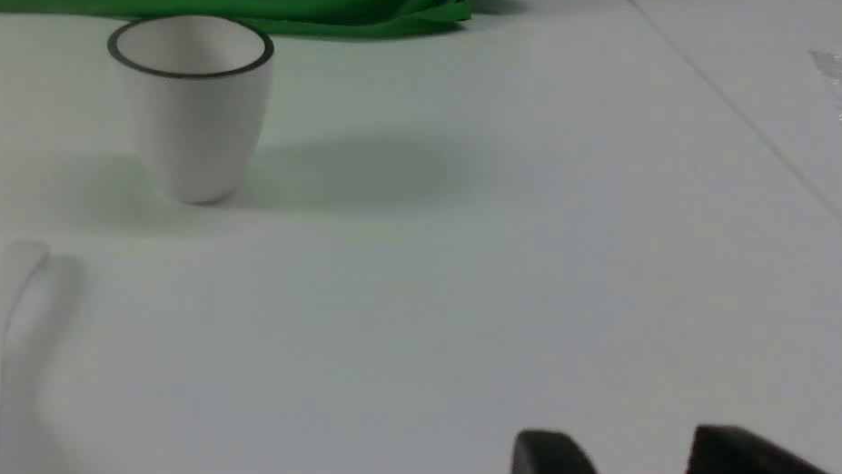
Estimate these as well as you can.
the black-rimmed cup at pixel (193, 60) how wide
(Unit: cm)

6.8

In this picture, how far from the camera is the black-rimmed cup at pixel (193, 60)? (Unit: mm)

427

